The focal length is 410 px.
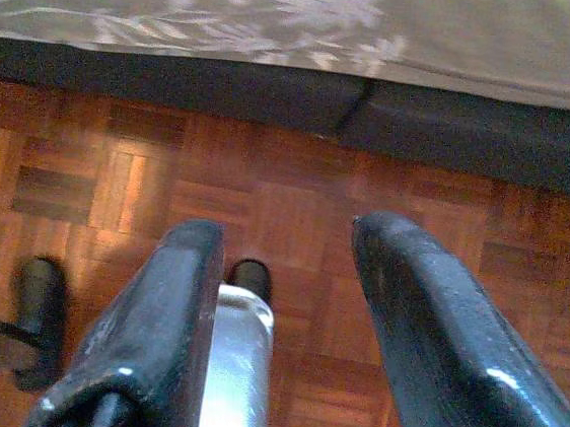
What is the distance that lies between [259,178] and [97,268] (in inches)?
12.18

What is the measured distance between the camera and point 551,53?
1.127 feet

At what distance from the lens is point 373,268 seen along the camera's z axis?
0.091 meters

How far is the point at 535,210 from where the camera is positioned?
0.706 meters

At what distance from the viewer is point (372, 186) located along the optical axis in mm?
687

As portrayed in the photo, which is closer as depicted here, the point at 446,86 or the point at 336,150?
the point at 446,86

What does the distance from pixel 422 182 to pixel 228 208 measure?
330 millimetres

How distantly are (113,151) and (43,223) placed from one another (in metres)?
0.168

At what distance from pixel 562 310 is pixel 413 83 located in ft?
1.780

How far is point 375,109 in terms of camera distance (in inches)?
18.28

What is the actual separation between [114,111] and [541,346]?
833 millimetres

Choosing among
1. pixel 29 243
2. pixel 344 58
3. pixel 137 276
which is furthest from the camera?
pixel 29 243

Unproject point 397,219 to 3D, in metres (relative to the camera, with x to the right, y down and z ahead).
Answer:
(0.024, 0.001, 0.090)

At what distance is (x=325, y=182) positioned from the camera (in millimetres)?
682

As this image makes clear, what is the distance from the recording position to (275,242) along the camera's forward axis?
2.241ft

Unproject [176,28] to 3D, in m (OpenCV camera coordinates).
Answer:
(-0.100, -0.170, 0.367)

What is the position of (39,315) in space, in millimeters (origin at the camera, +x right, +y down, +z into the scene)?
(-381, 159, 613)

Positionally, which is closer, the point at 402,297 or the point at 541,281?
the point at 402,297

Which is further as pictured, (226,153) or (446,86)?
(226,153)

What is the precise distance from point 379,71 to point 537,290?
533mm

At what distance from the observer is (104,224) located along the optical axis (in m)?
0.668

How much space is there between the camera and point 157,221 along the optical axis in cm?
67.3

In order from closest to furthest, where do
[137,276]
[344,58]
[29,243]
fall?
1. [137,276]
2. [344,58]
3. [29,243]
